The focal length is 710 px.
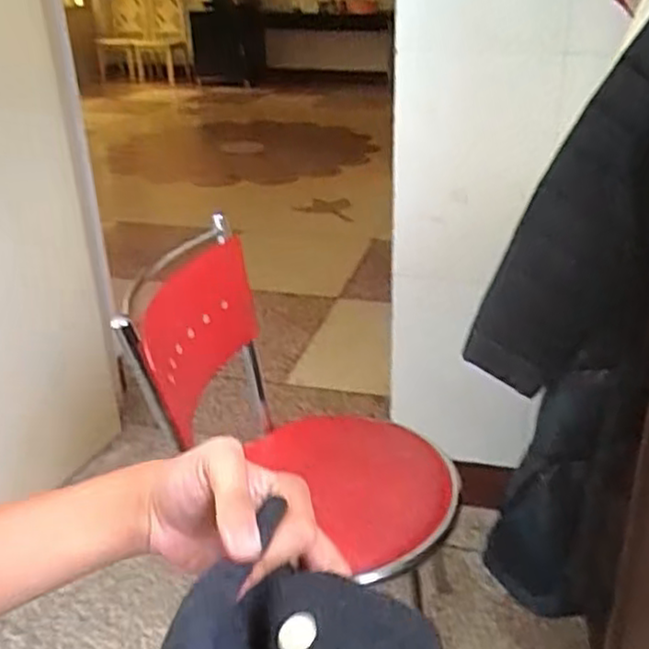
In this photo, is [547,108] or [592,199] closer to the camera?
[592,199]

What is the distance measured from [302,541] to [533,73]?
0.97m

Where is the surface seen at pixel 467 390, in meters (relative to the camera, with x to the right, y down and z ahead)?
(0.291, 0.133, 1.434)

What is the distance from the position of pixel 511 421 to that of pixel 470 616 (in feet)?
1.23

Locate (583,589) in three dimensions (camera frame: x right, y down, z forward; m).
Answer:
(0.384, 0.392, 1.049)

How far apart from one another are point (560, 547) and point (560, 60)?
75.9 centimetres

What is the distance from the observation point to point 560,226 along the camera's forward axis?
34.16 inches

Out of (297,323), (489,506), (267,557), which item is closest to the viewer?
(267,557)

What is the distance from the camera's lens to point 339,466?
1.11 meters

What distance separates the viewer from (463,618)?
1.32 metres

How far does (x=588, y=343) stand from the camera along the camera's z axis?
924mm

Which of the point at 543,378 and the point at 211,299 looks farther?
the point at 211,299

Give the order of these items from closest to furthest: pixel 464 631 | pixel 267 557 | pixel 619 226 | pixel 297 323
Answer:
1. pixel 267 557
2. pixel 619 226
3. pixel 464 631
4. pixel 297 323

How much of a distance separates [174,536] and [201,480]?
0.05m

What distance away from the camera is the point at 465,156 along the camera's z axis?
121.3cm

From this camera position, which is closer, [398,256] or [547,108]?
[547,108]

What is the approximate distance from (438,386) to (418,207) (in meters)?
0.39

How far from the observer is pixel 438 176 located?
4.064ft

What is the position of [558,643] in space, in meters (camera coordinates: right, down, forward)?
(0.420, 0.569, 1.277)

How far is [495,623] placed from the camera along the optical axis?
1.31 m

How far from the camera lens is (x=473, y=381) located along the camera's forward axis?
55.97 inches

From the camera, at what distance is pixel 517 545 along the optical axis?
1105 mm

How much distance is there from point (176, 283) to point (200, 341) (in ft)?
0.32
